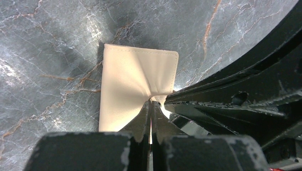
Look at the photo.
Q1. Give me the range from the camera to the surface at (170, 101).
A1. 139 millimeters

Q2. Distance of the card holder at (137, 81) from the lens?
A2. 145 millimeters

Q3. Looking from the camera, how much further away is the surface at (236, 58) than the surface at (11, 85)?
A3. 133 millimeters

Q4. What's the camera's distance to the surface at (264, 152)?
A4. 97 millimeters

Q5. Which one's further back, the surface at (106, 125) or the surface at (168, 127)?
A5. The surface at (106, 125)

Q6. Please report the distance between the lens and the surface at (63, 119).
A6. 134 millimeters

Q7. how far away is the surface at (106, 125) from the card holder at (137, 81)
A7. 51 millimeters

